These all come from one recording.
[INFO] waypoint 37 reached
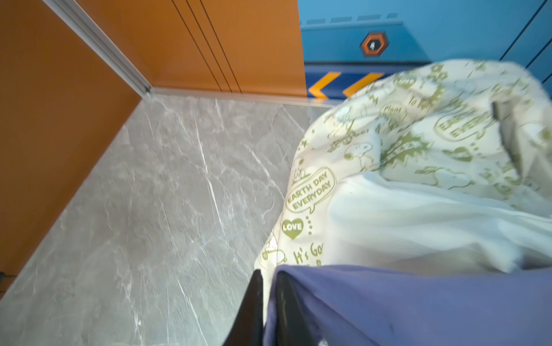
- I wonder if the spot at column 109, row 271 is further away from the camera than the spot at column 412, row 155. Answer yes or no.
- Yes
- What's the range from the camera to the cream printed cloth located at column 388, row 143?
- 269 millimeters
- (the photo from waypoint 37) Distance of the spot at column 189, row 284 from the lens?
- 359 millimeters
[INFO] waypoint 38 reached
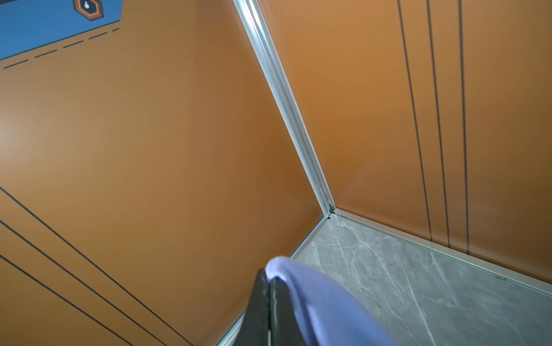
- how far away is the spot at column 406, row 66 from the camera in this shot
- 359 millimeters
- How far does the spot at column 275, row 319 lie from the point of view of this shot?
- 64 millimeters
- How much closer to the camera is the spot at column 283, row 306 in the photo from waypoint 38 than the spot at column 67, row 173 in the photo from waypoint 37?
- 515 millimeters
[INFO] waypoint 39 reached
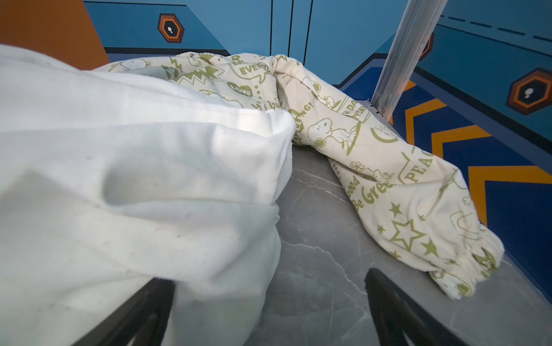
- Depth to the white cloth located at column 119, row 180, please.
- 66 millimeters
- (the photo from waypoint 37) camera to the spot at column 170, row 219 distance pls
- 431 millimeters
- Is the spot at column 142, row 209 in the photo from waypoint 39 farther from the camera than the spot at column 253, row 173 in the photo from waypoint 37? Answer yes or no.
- No
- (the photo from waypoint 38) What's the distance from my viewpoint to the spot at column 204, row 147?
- 513 millimeters
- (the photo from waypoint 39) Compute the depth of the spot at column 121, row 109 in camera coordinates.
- 94 millimeters
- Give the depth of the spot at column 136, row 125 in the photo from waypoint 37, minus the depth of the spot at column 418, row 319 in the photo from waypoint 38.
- 206 millimeters
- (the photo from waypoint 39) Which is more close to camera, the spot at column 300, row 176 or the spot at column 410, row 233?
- The spot at column 410, row 233
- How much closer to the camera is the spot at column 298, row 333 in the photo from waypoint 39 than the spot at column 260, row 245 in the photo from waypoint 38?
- 513 millimeters
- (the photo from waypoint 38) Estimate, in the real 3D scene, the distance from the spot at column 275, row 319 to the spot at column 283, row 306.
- 5 millimeters
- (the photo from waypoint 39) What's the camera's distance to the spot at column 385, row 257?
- 189 millimeters
